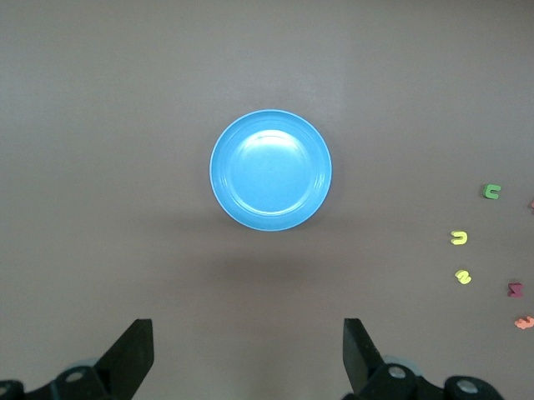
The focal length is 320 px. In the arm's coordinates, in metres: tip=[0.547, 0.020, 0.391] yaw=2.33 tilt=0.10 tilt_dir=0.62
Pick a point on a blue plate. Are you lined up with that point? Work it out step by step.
Blue plate: at (271, 164)
Where the gripper would land: (266, 196)
Gap right in the picture ≈ 0.009 m
Gap up in the picture ≈ 0.053 m
Picture right, in the arm's axes = (cos(yaw), sin(yaw)) = (cos(2.33), sin(2.33)) = (-0.688, 0.725)
Picture up, in the arm's axes = (-sin(yaw), cos(yaw)) = (-0.725, -0.688)
Move = gap right × picture right + gap up × picture up = 0.009 × (-0.688, 0.725) + 0.053 × (-0.725, -0.688) = (-0.045, -0.030) m
New position = tip + move = (0.547, 0.020) + (-0.045, -0.030) = (0.502, -0.010) m
Distance to move = √((-0.045)² + (-0.030)²) = 0.054 m
Lined up (within 0.02 m)? 0.054 ≥ 0.02, so no
